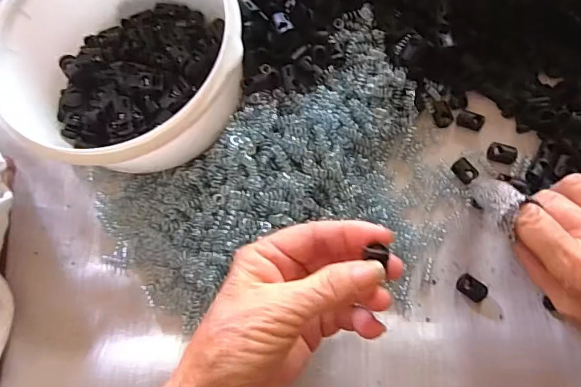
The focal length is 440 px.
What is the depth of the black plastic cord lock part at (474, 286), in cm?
30.7
